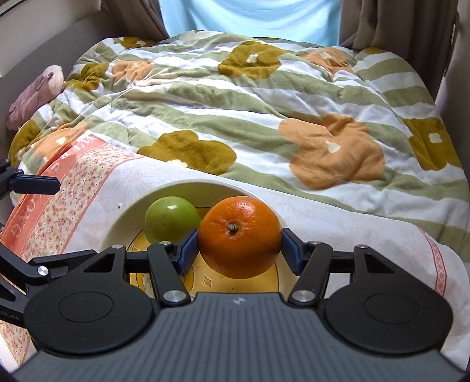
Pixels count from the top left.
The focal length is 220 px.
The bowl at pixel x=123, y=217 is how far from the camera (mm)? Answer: Depth: 207mm.
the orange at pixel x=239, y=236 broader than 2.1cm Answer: Yes.
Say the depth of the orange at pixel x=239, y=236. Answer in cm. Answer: I'd estimate 11.8cm.
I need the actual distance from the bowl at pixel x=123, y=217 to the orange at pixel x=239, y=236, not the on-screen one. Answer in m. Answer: Approximately 0.151m.
